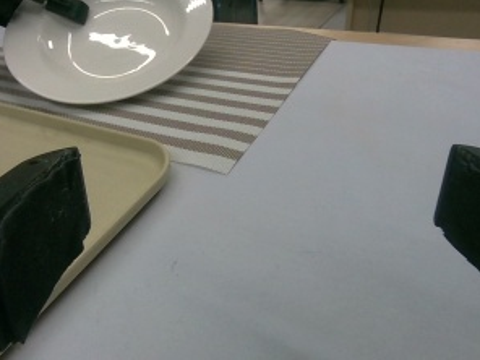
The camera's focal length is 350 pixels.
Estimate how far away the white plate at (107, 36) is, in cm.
36.2
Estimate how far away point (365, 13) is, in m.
1.38
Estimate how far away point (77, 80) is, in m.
0.35
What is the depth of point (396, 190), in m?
0.21
